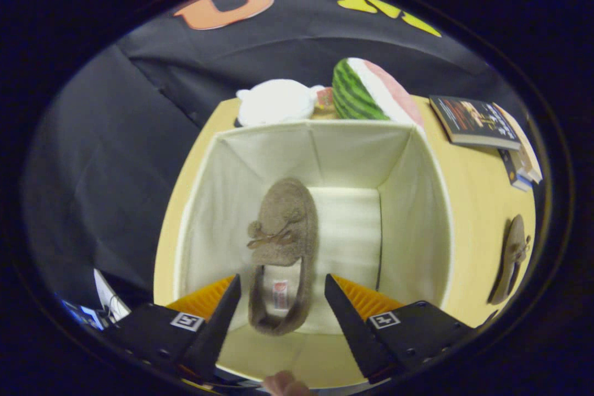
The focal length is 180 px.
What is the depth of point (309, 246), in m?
0.17
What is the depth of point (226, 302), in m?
0.10
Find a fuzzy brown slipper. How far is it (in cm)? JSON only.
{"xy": [284, 229], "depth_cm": 18.1}
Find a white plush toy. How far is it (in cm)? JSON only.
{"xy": [279, 100], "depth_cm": 25.9}
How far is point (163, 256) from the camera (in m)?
0.32
